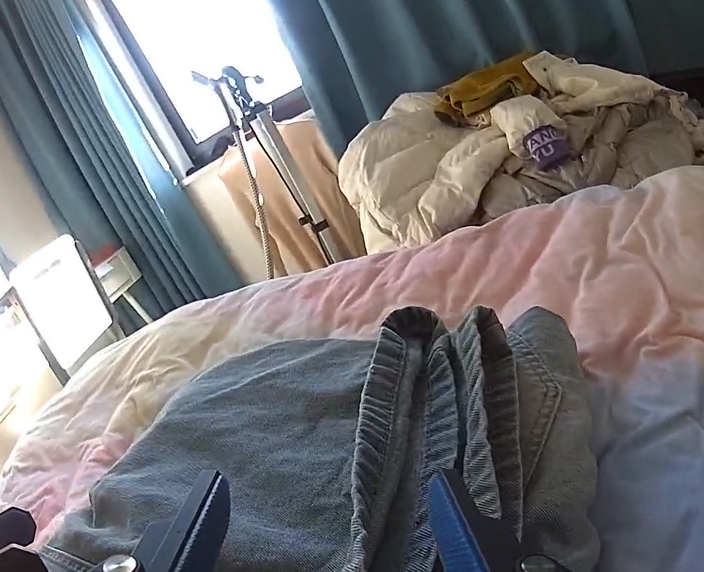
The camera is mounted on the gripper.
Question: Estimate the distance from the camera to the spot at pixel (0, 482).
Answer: about 466 mm

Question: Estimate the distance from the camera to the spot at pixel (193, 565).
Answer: about 77 mm

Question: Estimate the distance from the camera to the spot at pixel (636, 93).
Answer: about 754 mm

